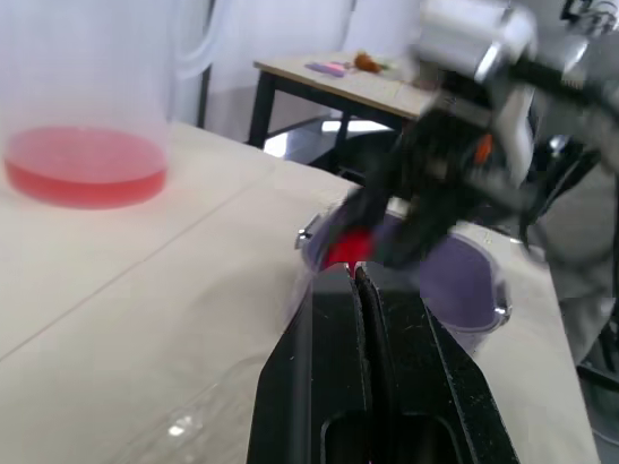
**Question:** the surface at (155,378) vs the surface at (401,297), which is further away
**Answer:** the surface at (155,378)

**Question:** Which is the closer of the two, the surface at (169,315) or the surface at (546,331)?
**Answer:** the surface at (169,315)

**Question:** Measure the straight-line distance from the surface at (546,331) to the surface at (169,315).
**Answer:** ~0.362 metres

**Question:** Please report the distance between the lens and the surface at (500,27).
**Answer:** ~0.167 metres

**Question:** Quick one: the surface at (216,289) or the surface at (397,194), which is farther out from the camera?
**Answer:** the surface at (216,289)

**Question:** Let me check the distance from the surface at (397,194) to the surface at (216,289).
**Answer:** ~0.196 metres

